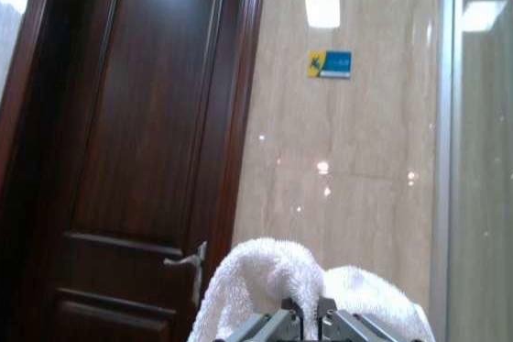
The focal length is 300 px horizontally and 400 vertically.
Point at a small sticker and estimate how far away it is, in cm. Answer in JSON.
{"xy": [327, 64], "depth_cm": 83.8}
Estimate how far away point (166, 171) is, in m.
0.96
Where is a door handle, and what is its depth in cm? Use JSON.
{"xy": [196, 259], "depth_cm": 89.0}
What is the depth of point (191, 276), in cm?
88.6
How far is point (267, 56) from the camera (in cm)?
87.0
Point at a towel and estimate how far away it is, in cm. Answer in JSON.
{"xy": [266, 270], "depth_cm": 21.3}
